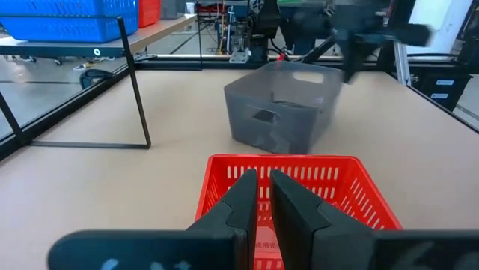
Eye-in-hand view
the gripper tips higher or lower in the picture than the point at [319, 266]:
Higher
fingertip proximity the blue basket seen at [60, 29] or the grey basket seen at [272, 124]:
The grey basket
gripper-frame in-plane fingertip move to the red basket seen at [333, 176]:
Right: 0.087m; down: 0.071m
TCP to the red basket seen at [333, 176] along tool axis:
0.131m
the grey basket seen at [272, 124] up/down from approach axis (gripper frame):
Down: 0.044m
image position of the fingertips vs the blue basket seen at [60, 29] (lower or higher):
Lower
